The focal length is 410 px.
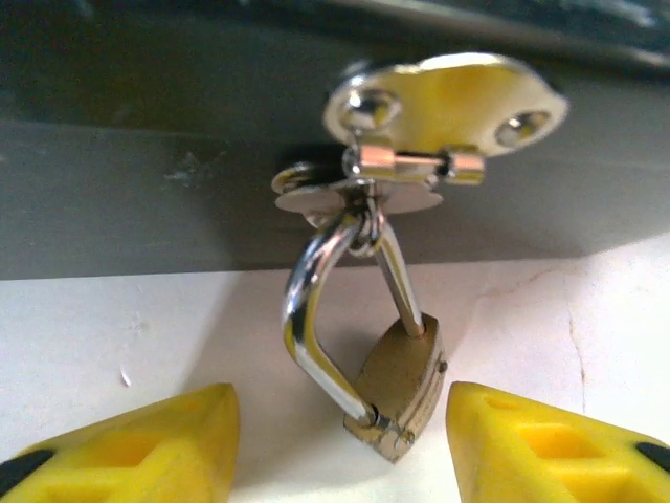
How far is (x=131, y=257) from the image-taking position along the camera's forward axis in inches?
3.16

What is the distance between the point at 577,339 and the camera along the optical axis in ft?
0.441

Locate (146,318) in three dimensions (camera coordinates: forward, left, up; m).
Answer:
(0.094, 0.044, -0.016)

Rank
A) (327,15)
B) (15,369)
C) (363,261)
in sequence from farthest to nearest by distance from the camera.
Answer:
(363,261), (15,369), (327,15)

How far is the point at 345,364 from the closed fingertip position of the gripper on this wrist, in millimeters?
14

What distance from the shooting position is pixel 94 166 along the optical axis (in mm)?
44

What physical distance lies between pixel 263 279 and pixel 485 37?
3.31 inches

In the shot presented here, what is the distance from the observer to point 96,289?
9.2 centimetres

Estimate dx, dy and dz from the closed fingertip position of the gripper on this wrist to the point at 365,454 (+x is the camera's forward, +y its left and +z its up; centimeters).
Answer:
(0.9, -0.6, -1.7)

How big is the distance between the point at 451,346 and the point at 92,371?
0.299 ft

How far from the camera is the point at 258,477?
9.3 centimetres

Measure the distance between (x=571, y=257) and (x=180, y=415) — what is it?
130 mm

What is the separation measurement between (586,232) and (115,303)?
0.372 ft

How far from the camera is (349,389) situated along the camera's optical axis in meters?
0.068

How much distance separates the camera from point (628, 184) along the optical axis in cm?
6.6

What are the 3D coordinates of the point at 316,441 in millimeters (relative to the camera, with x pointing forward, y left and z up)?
(99, 5, -47)

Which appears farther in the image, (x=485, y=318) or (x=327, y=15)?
(x=485, y=318)

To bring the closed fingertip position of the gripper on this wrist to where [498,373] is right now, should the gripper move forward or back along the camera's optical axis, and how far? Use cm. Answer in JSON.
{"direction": "forward", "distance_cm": 2.8}

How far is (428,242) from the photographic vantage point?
0.310ft

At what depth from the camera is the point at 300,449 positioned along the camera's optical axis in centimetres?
9.8

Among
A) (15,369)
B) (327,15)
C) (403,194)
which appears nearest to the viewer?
(327,15)

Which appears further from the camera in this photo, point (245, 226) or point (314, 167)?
point (245, 226)

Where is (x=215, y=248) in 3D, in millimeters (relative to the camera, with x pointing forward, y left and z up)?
(81, 24, 0)

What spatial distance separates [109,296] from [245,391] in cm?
3.8

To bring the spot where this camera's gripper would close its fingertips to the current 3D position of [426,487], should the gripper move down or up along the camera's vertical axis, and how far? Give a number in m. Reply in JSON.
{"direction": "down", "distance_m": 0.027}

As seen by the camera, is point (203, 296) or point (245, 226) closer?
point (245, 226)

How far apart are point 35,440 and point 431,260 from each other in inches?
3.98
